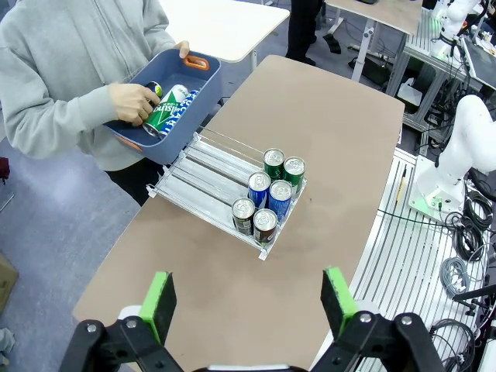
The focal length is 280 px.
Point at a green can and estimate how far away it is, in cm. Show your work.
Position in the image: (273, 156)
Opposite edges: (263, 164), (283, 164)
Span in the image = 283 - 263 = 20 px
Physical span: about 4.5 cm
Depth = focal length * physical span / span in the image = 280 * 4.5 / 20 = 63.0 cm
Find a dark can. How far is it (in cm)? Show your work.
Position in the image: (266, 218)
Opposite edges: (253, 227), (276, 227)
Span in the image = 276 - 253 = 23 px
Physical span: about 4.8 cm
Depth = focal length * physical span / span in the image = 280 * 4.8 / 23 = 58.4 cm
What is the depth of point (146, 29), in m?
0.700
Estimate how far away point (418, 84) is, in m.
1.900
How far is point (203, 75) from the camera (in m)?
0.696
